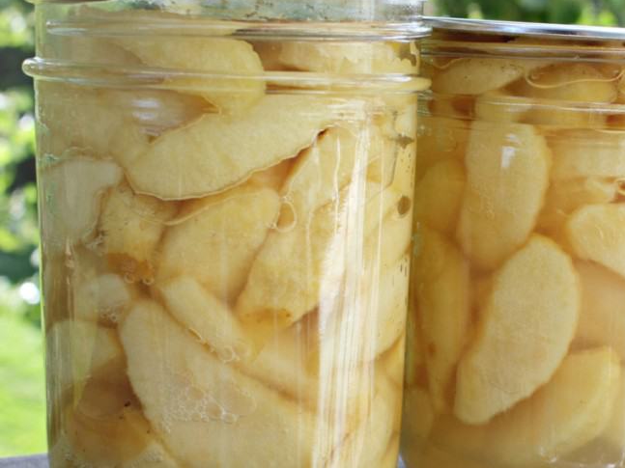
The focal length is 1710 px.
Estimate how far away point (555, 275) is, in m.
0.42
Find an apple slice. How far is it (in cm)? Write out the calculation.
Location: (233, 146)
Endpoints: (129, 179), (359, 102)
Apparent span = sqrt((359 - 129)^2 + (179 - 102)^2) = 243 px
Real span: about 5.3 cm
Distance = focal length * real span / apparent span = 1710 * 5.3 / 243 = 37.3 cm
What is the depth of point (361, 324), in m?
0.40
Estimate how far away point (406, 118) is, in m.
0.40
